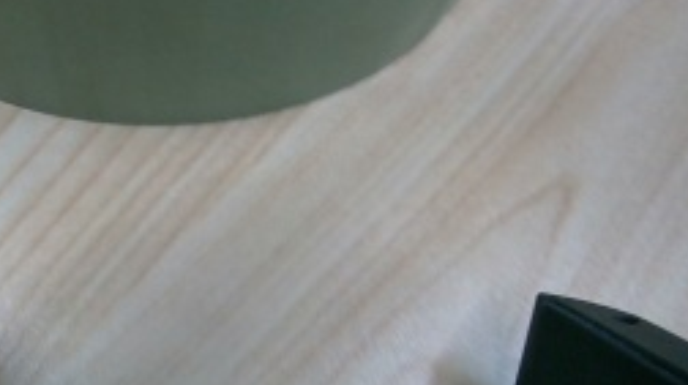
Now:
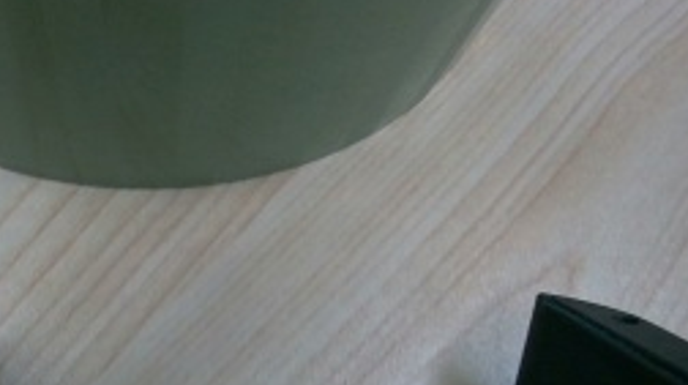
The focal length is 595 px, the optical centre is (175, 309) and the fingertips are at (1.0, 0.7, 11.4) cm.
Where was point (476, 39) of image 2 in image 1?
out of view
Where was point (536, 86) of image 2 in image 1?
[530, 26]
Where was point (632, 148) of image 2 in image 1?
[621, 81]
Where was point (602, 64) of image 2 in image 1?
[591, 6]
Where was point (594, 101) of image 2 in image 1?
[585, 39]
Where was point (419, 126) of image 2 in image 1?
[421, 65]
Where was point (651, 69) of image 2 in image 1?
[637, 10]
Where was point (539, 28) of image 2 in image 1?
out of view
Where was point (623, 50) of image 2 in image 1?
out of view
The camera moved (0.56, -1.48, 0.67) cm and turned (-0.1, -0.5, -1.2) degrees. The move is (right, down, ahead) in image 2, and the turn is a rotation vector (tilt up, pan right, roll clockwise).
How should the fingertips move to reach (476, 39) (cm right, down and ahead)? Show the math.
In image 1: out of view, so can't triangulate
Depth ≈ 13.1 cm
Right of the camera = (x - centre x) · depth / focal length = (476 - 175) · 13.1 / 595 = 6.6 cm
Down from the camera = (y - centre y) · depth / focal length = (39 - 309) · 13.1 / 595 = -5.9 cm
Offset = (right, down, depth) - fingertips = (6.6, -5.9, 13.1) - (1.0, 0.7, 11.4) = (5.6, -6.6, 1.7) cm
Would closing now pinch that exact spot? no
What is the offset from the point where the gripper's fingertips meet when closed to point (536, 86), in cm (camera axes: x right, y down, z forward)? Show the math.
In image 1: (530, 26)
Lens distortion: small
Corrected for the turn = (530, 26) rotated by (0.1, 0.5, 1.2) degrees = (543, 31)
Disparity in y = 31 - 86 = -55 px
Pixels from centre = 31 - 309 = -278 px
Depth = (focal length · move down - pixels from centre · move ahead) / disparity = (595 · (-1.48) - (-278) · 0.67) / (-55) = (-880.6 - (-186.26)) / (-55) = -694.34 / (-55) = 12.6 cm
Right of the camera = (x - centre x) · depth / focal length = (536 - 175) · 12.6 / 595 = 7.6 cm
Down from the camera = (y - centre y) · depth / focal length = (86 - 309) · 12.6 / 595 = -4.7 cm
Offset = (right, down, depth) - fingertips = (7.6, -4.7, 12.6) - (1.0, 0.7, 11.4) = (6.6, -5.4, 1.2) cm
Would closing now pinch that exact spot? no
